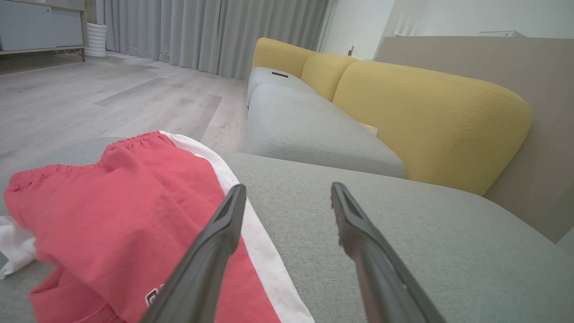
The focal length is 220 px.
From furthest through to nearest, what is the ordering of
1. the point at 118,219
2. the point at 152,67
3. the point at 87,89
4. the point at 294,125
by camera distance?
the point at 152,67 → the point at 87,89 → the point at 294,125 → the point at 118,219

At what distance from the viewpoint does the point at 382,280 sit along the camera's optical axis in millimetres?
61

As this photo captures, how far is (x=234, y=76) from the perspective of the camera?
3.512m

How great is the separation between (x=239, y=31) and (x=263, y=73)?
1.808m

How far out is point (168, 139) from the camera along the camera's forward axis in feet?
0.890

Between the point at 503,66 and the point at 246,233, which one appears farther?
the point at 503,66

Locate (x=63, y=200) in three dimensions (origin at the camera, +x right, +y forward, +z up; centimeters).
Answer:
(-16.7, 15.7, -2.2)

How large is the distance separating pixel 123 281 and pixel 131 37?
409.2 cm

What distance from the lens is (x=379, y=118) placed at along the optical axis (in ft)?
3.564

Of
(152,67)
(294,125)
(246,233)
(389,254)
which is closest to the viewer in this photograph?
(389,254)

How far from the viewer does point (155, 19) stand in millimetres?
2964

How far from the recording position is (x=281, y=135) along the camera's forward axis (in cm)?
71.1

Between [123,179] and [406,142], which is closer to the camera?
[123,179]

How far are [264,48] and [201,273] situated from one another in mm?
2952

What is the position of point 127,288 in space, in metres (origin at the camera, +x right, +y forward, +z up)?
(-0.104, 0.138, -0.076)

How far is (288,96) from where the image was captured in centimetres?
117.9

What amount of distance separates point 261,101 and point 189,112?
0.815 meters

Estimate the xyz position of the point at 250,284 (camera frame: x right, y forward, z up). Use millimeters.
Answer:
(-34, 200, -103)

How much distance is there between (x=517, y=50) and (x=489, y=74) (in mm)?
120

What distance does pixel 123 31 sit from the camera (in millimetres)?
2965

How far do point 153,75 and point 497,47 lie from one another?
2841mm

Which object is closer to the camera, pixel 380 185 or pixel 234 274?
pixel 234 274

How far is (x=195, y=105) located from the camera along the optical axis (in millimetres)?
1835
